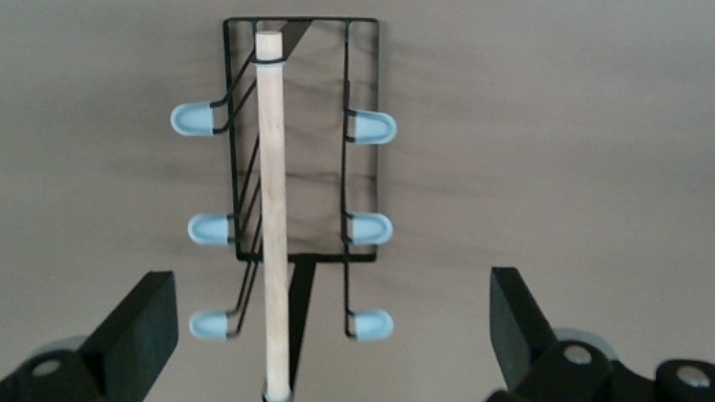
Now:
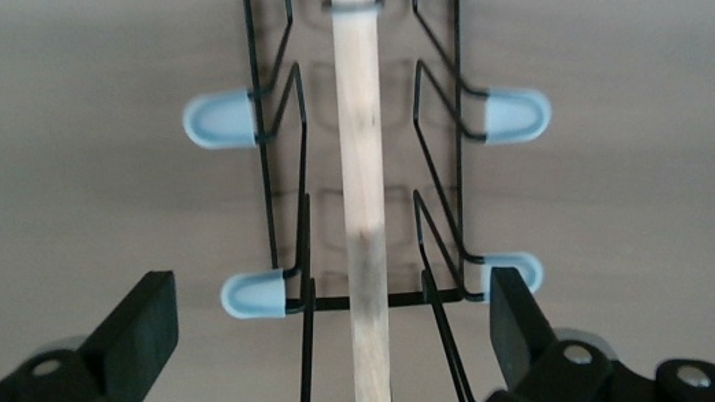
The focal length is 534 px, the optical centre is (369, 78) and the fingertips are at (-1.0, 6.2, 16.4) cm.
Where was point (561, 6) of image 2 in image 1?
[457, 47]
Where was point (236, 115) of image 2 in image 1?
[203, 116]
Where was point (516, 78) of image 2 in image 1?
[422, 98]
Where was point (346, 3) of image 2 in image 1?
[264, 58]
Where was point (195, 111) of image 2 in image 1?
[177, 112]
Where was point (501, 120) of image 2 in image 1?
[364, 129]
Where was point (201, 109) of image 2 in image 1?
[181, 110]
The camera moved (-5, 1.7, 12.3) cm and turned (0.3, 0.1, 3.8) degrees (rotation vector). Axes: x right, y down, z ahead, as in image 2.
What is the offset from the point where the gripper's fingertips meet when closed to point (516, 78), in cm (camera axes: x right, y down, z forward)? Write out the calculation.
Match in image 1: (422, 98)
Lens distortion: small
With the camera's turn undone = (422, 98) rotated by (-0.3, -0.1, -3.8) degrees = (422, 97)
Parallax in x = 422 − 516 = -94 px
Pixels from centre = 422 − 369 = 53 px
Depth = (focal length × move right − pixels from centre × move ahead) / parallax = (534 × (-5) − 53 × 12.3) / (-94) = (-2670 − 651.9) / (-94) = -3321.9 / (-94) = 35.3 cm
Right of the camera = (x − centre x) × depth / focal length = (516 − 369) × 35.3 / 534 = 9.7 cm
Down from the camera = (y − centre y) × depth / focal length = (78 − 78) × 35.3 / 534 = 0.0 cm
Offset = (right, down, depth) − fingertips = (9.7, 0.0, 35.3) − (-1.0, 6.2, 16.4) = (10.7, -6.2, 18.9) cm
Would closing now pinch that exact spot? no
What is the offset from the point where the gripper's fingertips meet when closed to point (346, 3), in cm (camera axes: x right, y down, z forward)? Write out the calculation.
Match in image 1: (264, 58)
Lens distortion: small
With the camera's turn undone = (264, 58) rotated by (-0.3, -0.1, -3.8) degrees = (262, 68)
Parallax in x = 262 − 346 = -84 px
Pixels from centre = 262 − 369 = -107 px
Depth = (focal length × move right − pixels from centre × move ahead) / parallax = (534 × (-5) − (-107) × 12.3) / (-84) = (-2670 − (-1316.1)) / (-84) = -1353.9 / (-84) = 16.1 cm
Right of the camera = (x − centre x) × depth / focal length = (346 − 369) × 16.1 / 534 = -0.7 cm
Down from the camera = (y − centre y) × depth / focal length = (3 − 78) × 16.1 / 534 = -2.3 cm
Offset = (right, down, depth) − fingertips = (-0.7, -2.3, 16.1) − (-1.0, 6.2, 16.4) = (0.3, -8.5, -0.3) cm
Would closing now pinch that exact spot? no
